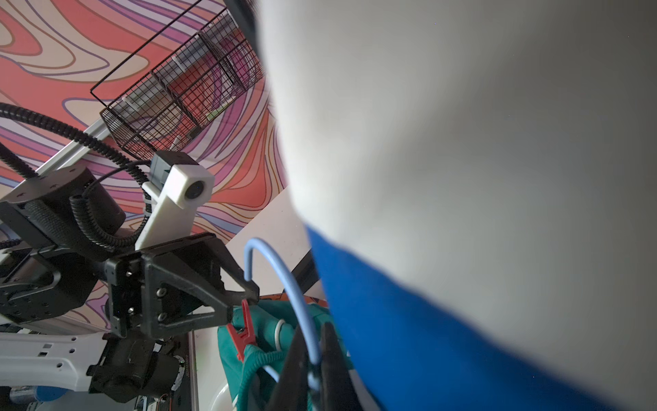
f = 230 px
the red clothespin ahead of fingertips along the gripper's pointing direction	6.1 cm
the red clothespin horizontal side vs hand	left
